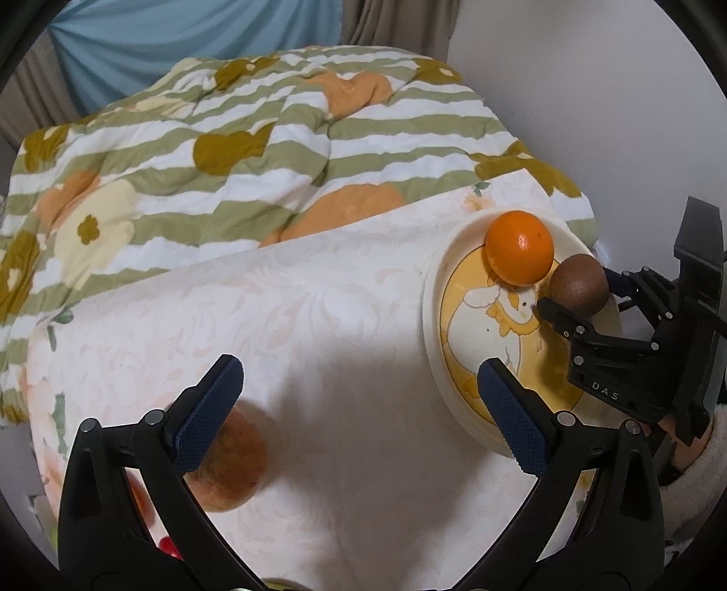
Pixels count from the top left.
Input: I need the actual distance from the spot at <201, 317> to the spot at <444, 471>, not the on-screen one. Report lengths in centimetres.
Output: approximately 20.9 cm
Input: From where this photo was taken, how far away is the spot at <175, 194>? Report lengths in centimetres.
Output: approximately 45.8 cm
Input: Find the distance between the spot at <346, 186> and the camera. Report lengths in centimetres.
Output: approximately 45.8 cm
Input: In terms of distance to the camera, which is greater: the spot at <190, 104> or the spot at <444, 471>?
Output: the spot at <190, 104>
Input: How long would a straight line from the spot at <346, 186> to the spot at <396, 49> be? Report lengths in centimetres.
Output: approximately 84.2 cm
